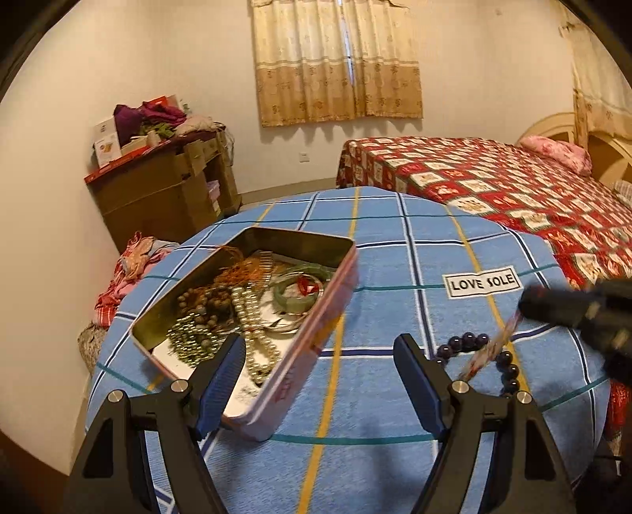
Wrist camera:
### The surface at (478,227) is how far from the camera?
Approximately 29.6 cm.

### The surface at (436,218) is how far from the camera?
Approximately 33.6 cm.

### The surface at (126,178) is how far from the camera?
Approximately 84.9 cm.

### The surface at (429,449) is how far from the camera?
Approximately 11.2 cm.

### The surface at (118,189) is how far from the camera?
Approximately 86.7 cm.

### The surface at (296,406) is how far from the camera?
Approximately 15.8 cm.

